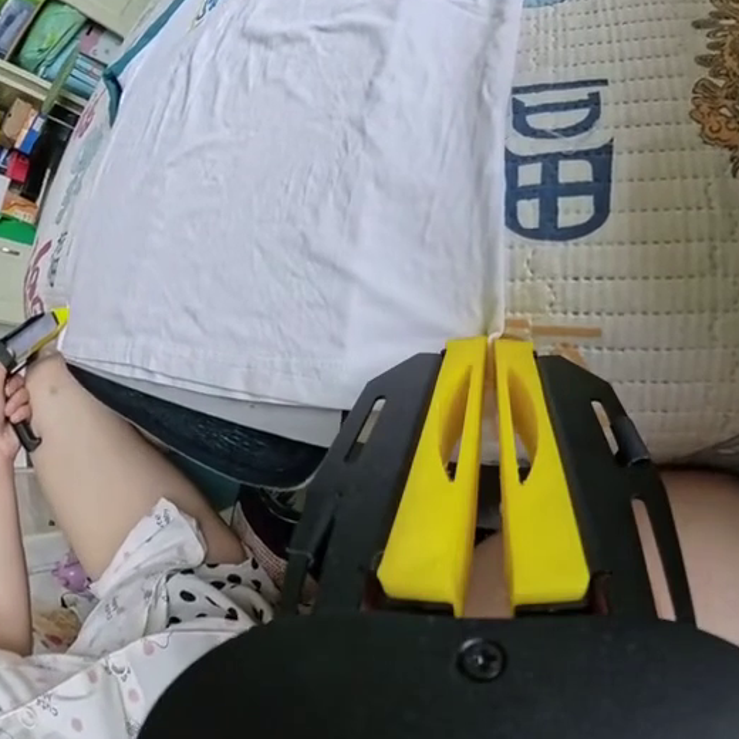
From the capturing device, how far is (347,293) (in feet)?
0.718

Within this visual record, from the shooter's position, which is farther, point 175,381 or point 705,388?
point 175,381

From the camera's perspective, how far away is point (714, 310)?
128 millimetres

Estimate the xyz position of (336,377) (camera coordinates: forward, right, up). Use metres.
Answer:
(0.219, -0.018, -0.004)

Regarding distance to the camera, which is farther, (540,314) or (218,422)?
(218,422)

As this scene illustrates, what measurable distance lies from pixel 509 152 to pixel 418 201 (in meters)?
0.055

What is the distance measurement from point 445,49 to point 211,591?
58.0 centimetres

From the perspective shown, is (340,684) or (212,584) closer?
(340,684)

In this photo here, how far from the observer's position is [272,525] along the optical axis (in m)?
0.583

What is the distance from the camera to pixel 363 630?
0.052 metres

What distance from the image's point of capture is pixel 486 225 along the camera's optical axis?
0.606 feet

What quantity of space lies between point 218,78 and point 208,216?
0.163 metres

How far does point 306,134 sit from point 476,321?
0.176m

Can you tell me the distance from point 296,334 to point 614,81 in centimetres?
22.8

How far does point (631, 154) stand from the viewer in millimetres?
146

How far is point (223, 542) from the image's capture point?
588 millimetres

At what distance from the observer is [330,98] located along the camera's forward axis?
0.780 feet

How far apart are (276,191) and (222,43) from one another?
0.855 feet

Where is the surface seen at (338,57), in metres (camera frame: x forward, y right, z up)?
(0.237, -0.037, 0.216)

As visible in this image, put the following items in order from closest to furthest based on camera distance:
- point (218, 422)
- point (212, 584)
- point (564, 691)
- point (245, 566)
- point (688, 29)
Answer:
point (564, 691) < point (688, 29) < point (218, 422) < point (212, 584) < point (245, 566)

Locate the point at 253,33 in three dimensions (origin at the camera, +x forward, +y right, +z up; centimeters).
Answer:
(30.7, -13.7, 31.2)

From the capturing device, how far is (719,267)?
124 mm

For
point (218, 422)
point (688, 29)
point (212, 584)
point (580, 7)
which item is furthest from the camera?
point (212, 584)
